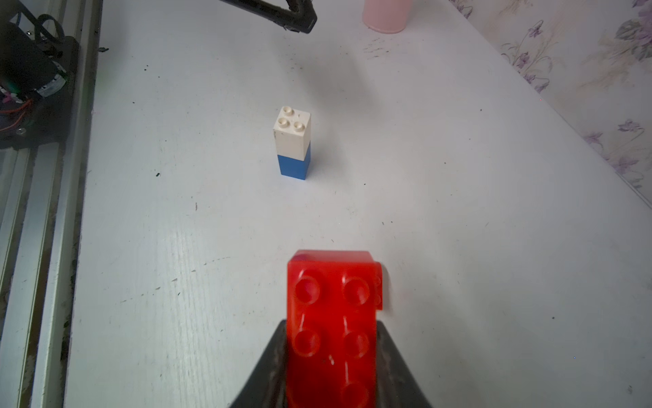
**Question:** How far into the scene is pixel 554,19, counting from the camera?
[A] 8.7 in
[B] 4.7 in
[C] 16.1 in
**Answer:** [C]

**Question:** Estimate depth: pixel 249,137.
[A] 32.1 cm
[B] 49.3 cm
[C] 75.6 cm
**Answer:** [A]

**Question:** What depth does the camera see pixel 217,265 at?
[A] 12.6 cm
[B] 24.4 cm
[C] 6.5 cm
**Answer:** [B]

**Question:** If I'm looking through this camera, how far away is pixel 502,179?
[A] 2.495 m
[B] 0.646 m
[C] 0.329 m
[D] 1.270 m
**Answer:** [C]

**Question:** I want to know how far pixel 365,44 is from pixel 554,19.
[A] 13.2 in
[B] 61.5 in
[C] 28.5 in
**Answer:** [A]

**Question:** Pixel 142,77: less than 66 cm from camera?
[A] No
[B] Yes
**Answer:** [B]

